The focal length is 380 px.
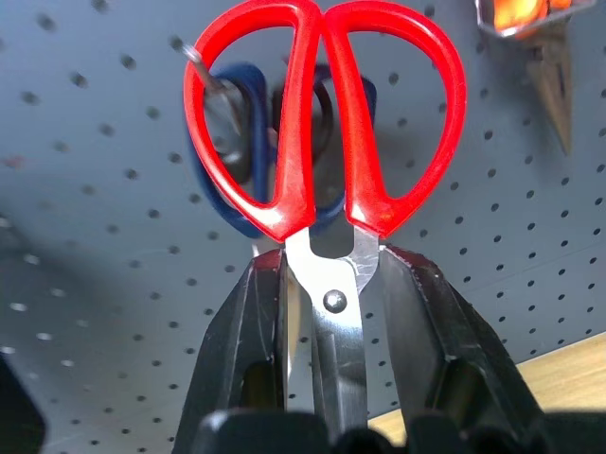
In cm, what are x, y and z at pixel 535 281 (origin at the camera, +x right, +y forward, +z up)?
(17.4, 27.7, -4.0)

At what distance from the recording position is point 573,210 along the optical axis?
0.838 feet

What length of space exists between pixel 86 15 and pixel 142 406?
0.841 feet

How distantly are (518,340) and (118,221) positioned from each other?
1.016 feet

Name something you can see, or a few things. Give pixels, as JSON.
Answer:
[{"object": "metal hook", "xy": [204, 71]}, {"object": "blue-handled scissors", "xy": [209, 185]}]

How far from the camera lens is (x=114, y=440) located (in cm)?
28.9

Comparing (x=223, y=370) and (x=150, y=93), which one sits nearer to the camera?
(x=223, y=370)

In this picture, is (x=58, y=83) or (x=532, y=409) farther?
(x=58, y=83)

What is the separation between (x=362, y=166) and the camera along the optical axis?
0.099 m

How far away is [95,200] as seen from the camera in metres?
0.202

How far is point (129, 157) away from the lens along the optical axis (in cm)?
19.5

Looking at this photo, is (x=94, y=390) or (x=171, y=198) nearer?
(x=171, y=198)

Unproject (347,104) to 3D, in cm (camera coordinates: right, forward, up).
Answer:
(1.2, 10.3, 3.4)

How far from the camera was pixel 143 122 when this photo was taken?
0.619 ft

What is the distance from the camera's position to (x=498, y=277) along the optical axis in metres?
0.270

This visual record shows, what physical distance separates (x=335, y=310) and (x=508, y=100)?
0.623 ft

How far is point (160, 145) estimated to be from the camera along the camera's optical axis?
195 mm
